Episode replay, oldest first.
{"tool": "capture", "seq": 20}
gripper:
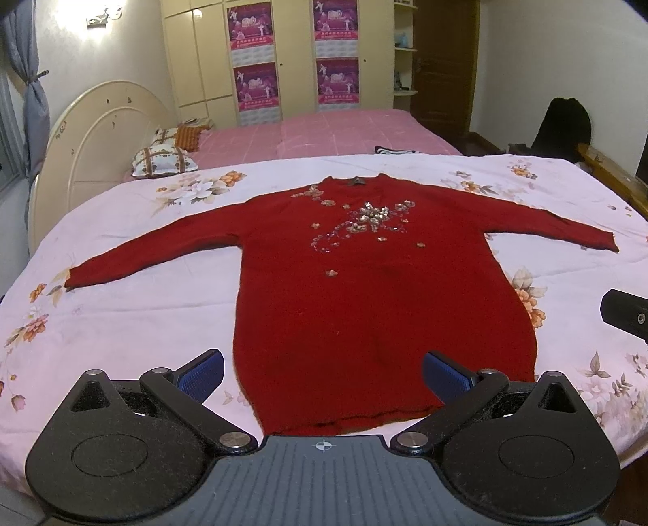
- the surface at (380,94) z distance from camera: 2.369 metres
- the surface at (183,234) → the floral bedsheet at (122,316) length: 0.172 metres
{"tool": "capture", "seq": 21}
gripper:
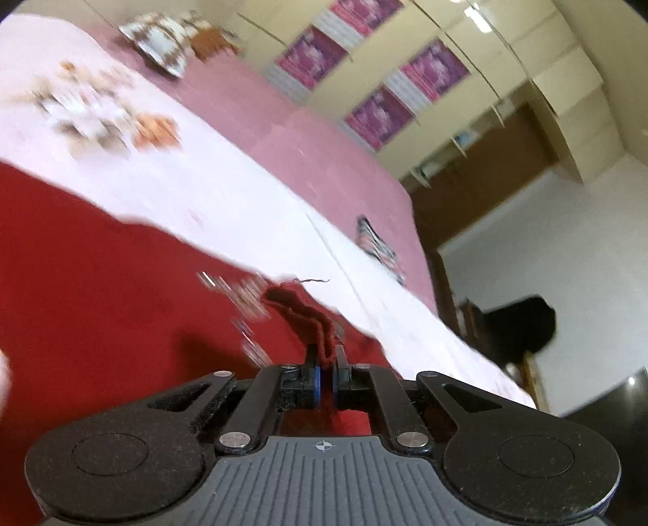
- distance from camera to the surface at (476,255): 2.818 metres
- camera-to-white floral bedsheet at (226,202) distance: 0.283 metres
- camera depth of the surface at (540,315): 1.807 metres
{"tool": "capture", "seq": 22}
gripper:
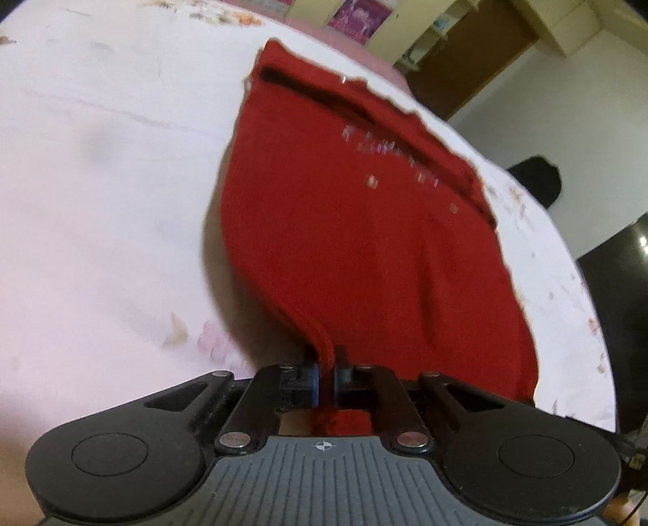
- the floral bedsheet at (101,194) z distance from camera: 0.144 metres
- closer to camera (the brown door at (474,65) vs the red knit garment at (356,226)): the red knit garment
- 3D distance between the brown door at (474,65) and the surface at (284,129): 3.348 metres
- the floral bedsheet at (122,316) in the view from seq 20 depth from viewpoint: 0.344 metres
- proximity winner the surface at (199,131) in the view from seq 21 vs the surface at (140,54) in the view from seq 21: the surface at (199,131) in the view from seq 21
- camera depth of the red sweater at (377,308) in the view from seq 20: 0.324 metres
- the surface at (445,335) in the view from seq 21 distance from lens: 0.462 metres
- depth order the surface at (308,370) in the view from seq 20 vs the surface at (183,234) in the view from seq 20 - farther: the surface at (183,234) in the view from seq 20
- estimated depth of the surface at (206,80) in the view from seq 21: 1.021 metres
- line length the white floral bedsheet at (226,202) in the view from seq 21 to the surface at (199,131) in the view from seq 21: 0.120 metres
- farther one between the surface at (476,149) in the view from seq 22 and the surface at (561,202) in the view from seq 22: the surface at (476,149) in the view from seq 22
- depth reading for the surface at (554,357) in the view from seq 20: 0.273 metres
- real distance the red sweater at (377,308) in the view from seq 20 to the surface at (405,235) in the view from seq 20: 0.152 metres
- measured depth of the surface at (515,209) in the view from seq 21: 2.623 metres
